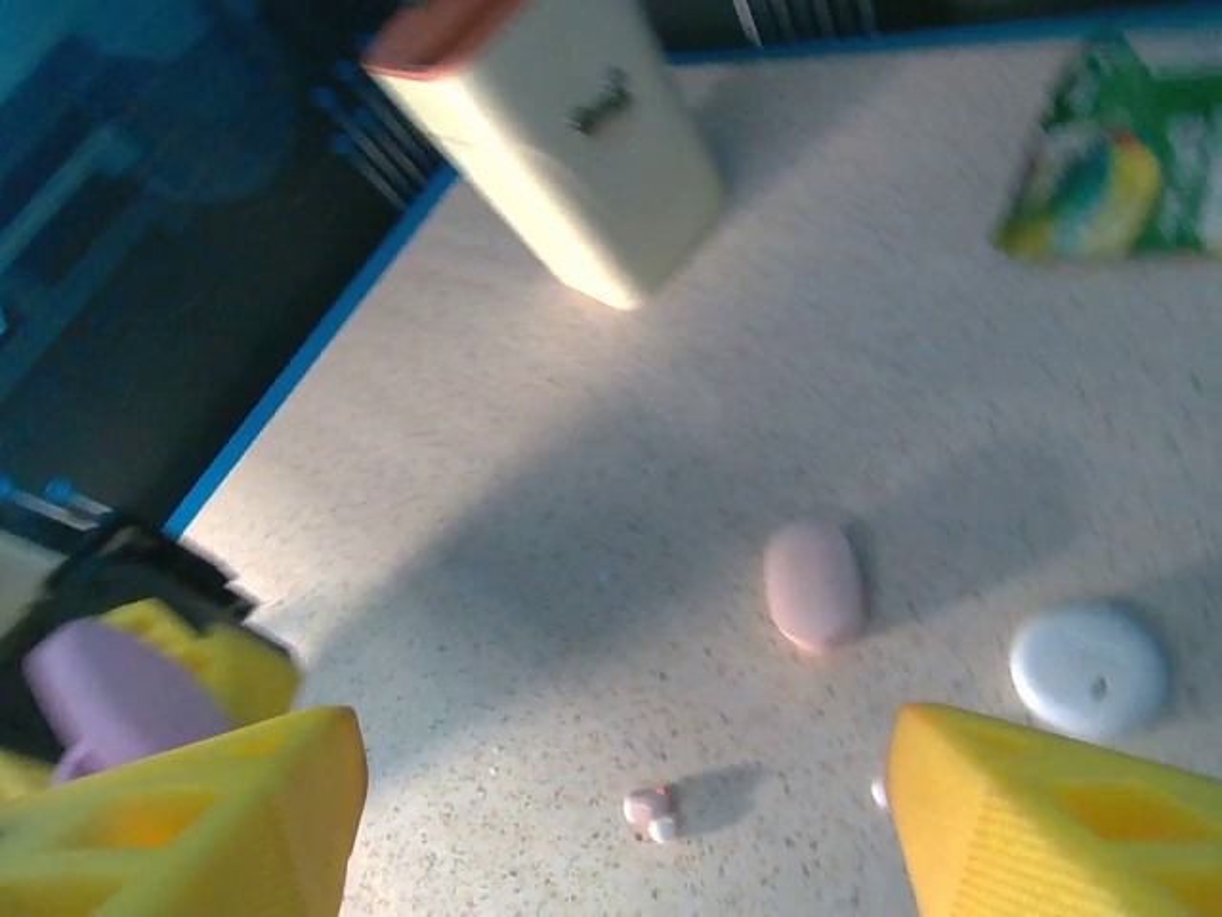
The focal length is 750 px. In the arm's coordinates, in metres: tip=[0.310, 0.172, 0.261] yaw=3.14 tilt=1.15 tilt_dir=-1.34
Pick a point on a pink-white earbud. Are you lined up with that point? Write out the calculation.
Pink-white earbud: at (650, 816)
Going straight down, the gripper lands: below the picture
Offset right in the picture ~ -0.115 m
Offset up in the picture ~ 0.045 m
Picture right, in the arm's axes = (cos(yaw), sin(yaw)) = (cos(3.14), sin(3.14)) = (-1.000, 0.002)
Picture up, in the arm's axes = (-sin(yaw), cos(yaw)) = (-0.002, -1.000)
Move = offset right * picture right + offset up * picture up = -0.115 * (-1.000, 0.002) + 0.045 * (-0.002, -1.000) = (0.115, -0.045) m
Target = tip + move = (0.310, 0.172) + (0.115, -0.045) = (0.425, 0.127) m
Distance to move = sqrt(0.115**2 + (-0.045)**2) = 0.123 m
Lined up (within 0.02 m)? 0.123 >= 0.02, so no
